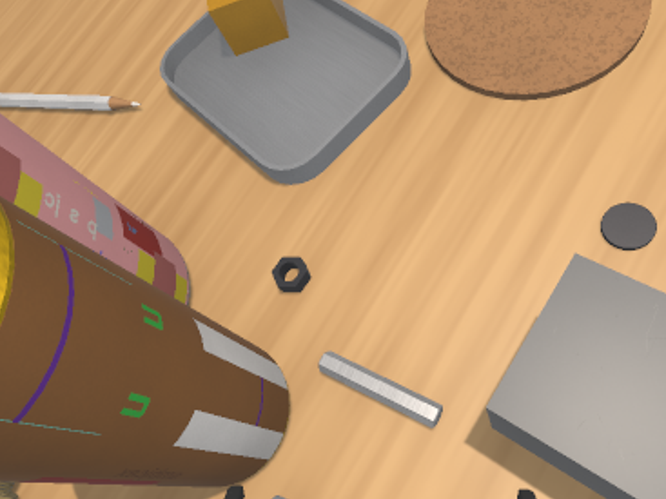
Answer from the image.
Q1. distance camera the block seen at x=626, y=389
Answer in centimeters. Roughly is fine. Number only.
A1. 13

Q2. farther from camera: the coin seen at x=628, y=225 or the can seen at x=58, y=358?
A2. coin

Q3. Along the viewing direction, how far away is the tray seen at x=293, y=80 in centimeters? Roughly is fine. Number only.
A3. 26

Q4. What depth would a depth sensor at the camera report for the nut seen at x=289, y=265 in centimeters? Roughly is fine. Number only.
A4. 22

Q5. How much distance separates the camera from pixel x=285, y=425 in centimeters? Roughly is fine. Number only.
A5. 20

